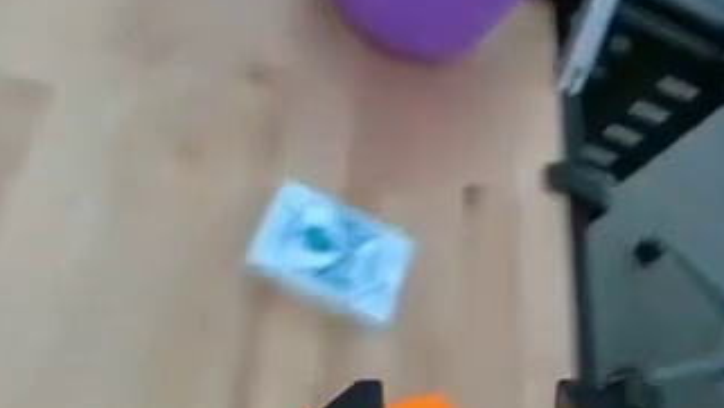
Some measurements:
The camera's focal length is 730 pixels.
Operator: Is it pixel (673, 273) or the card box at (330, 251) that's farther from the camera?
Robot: Pixel (673, 273)
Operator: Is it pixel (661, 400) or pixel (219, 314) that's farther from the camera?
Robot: Pixel (661, 400)
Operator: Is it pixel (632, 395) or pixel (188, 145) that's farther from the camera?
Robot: Pixel (632, 395)
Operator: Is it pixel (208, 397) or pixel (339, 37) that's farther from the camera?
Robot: Pixel (339, 37)
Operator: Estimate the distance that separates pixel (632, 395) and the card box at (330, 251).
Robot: 135.5 centimeters
